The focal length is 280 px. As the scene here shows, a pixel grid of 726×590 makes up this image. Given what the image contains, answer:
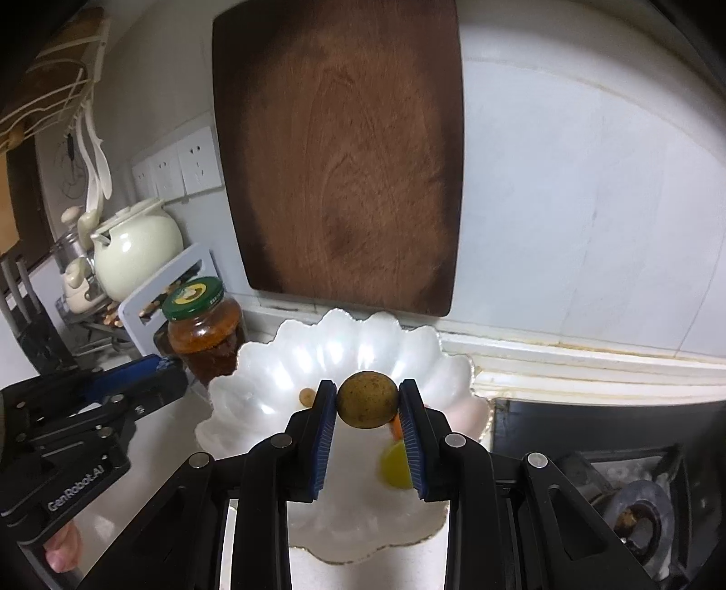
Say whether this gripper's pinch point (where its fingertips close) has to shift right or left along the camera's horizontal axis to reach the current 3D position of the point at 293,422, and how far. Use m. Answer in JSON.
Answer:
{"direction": "left", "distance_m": 0.027}

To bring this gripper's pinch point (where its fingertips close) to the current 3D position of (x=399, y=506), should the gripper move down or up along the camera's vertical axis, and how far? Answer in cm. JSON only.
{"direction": "down", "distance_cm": 13.7}

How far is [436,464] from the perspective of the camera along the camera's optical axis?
0.234ft

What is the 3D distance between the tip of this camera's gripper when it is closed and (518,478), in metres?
0.081

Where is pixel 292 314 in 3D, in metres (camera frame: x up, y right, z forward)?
(-0.003, -0.110, 0.408)

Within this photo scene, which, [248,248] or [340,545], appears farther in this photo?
[248,248]

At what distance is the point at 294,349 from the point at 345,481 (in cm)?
17.0

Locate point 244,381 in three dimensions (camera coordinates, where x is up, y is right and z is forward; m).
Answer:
(-0.080, -0.141, 0.296)

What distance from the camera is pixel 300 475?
6.7 cm

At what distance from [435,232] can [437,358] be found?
14.0cm

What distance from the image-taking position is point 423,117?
0.186 metres

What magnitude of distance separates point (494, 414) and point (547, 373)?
4.16 inches

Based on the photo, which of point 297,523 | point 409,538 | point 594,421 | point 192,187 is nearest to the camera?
point 409,538

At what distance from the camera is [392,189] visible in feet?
0.768

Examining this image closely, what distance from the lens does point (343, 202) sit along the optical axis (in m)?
0.256

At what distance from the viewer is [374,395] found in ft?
0.361

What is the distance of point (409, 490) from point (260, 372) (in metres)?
0.212

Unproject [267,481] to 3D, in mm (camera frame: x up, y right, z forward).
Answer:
(-43, -25, 59)

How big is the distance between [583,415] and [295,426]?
13.72 inches

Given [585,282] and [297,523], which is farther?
[585,282]

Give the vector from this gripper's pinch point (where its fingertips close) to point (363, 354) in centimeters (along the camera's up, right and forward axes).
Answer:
(-1.6, -0.6, 22.0)

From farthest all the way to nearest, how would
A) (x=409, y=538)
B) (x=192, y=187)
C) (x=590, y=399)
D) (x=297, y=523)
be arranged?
(x=192, y=187), (x=590, y=399), (x=297, y=523), (x=409, y=538)

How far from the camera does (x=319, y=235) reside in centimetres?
28.6

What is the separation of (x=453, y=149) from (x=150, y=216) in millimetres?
378

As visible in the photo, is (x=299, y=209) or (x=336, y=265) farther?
(x=336, y=265)

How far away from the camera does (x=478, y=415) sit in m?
0.227

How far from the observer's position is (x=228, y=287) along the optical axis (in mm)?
431
